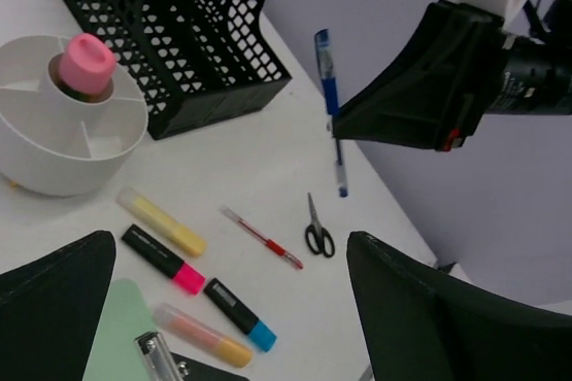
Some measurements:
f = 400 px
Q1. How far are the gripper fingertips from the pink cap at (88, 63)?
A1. 25.5 centimetres

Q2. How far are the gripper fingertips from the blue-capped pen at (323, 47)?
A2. 18.3 centimetres

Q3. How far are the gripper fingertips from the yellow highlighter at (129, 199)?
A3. 33.4 centimetres

